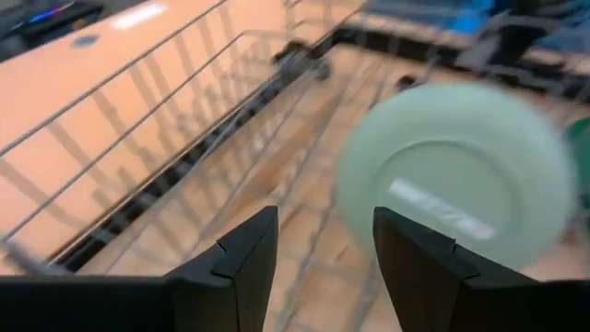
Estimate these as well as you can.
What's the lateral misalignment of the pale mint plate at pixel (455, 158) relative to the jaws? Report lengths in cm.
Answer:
About 11.4 centimeters to the right.
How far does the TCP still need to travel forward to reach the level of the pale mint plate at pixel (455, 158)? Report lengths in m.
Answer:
Roughly 0.127 meters ahead of the tips.
